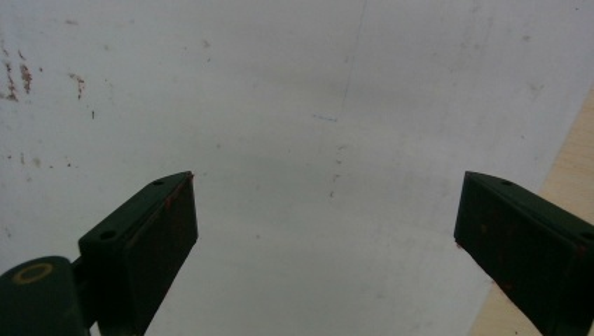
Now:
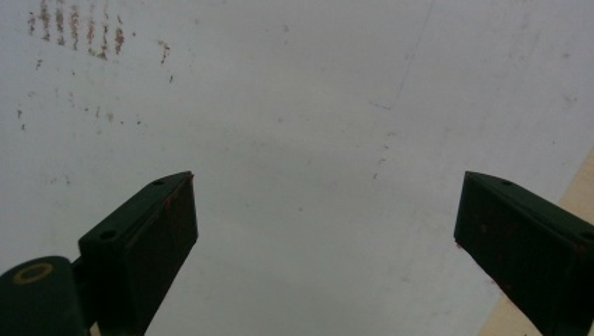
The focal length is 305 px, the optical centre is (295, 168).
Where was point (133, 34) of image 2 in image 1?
[40, 69]
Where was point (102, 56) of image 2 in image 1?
[12, 98]
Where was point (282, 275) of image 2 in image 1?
[251, 304]
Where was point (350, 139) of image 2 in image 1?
[298, 157]
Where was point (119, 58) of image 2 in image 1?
[31, 97]
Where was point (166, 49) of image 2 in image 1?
[79, 82]
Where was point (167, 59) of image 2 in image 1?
[83, 93]
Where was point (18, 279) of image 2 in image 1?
on the gripper
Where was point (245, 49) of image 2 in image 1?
[166, 73]
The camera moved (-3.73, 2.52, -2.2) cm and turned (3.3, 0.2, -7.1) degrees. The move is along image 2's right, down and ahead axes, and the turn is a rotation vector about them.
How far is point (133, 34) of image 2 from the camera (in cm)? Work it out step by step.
In image 1: (40, 69)
Lens distortion: small
Corrected for the turn = (40, 69) rotated by (-3.3, -0.2, 7.1) degrees = (56, 58)
Shift in x = 56 - 133 = -77 px
Pixels from centre = 56 - 295 = -239 px
Depth = (focal length × move right - pixels from centre × move ahead) / shift = (305 × (-3.73) - (-239) × (-2.2)) / (-77) = (-1137.65 - 525.8) / (-77) = -1663.45 / (-77) = 21.6 cm
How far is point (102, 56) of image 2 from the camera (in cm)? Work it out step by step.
In image 1: (12, 98)
Lens distortion: small
Corrected for the turn = (12, 98) rotated by (-3.3, -0.2, 7.1) degrees = (24, 82)
Shift in x = 24 - 102 = -78 px
Pixels from centre = 24 - 295 = -271 px
Depth = (focal length × move right - pixels from centre × move ahead) / shift = (305 × (-3.73) - (-271) × (-2.2)) / (-78) = (-1137.65 - 596.2) / (-78) = -1733.85 / (-78) = 22.2 cm
